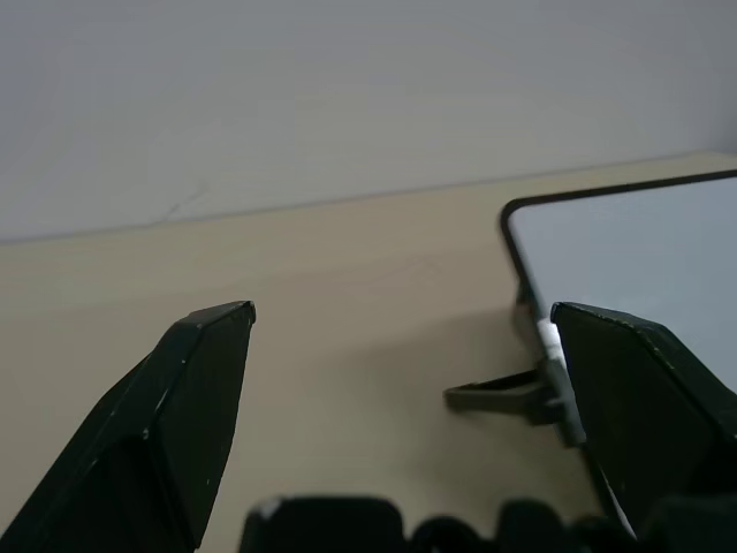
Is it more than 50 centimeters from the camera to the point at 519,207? No.
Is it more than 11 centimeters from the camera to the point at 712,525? No.
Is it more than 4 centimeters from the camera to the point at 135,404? Yes.
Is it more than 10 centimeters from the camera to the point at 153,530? No.
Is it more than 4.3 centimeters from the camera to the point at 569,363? Yes.
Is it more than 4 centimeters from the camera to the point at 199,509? Yes.
